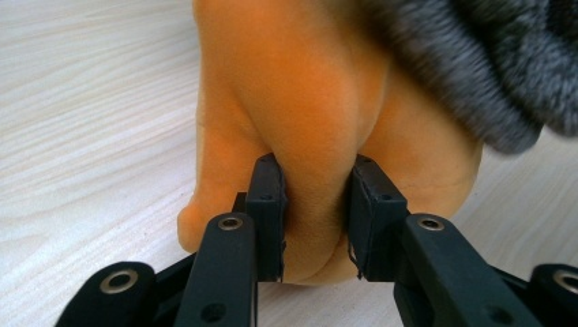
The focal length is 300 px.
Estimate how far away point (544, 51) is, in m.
0.10
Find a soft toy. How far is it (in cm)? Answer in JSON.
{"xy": [311, 98], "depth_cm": 9.7}
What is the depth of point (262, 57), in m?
0.10
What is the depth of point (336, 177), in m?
0.09
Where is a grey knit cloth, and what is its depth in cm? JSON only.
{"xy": [487, 51], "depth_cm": 9.6}
